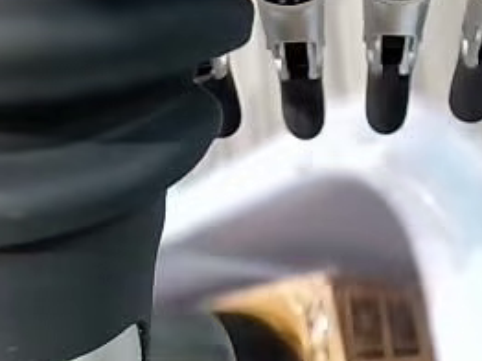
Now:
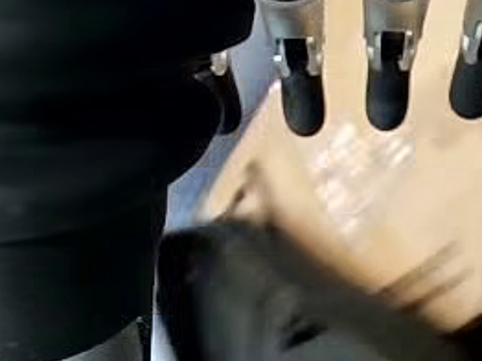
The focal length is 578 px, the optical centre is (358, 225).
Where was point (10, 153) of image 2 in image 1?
on the gripper
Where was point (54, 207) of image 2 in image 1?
on the gripper
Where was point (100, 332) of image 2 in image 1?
on the gripper
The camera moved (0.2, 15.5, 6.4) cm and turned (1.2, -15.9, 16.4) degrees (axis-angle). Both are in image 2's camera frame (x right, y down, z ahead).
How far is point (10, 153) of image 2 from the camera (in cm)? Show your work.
Match in image 1: it moves with the camera, so can't triangulate
Depth ≈ 5.0 cm
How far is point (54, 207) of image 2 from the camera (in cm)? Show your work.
Match in image 1: it moves with the camera, so can't triangulate
Depth ≈ 5.3 cm
